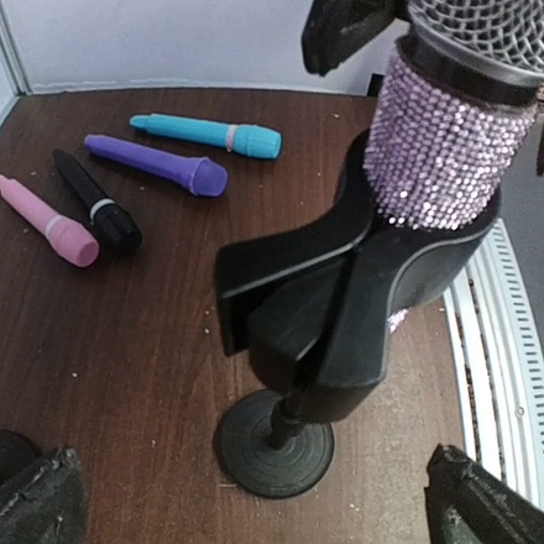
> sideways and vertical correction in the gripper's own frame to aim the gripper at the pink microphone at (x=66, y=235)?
223 millimetres left / 75 millimetres down
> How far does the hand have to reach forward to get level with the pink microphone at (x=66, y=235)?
363 millimetres
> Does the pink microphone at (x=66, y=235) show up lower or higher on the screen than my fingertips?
higher
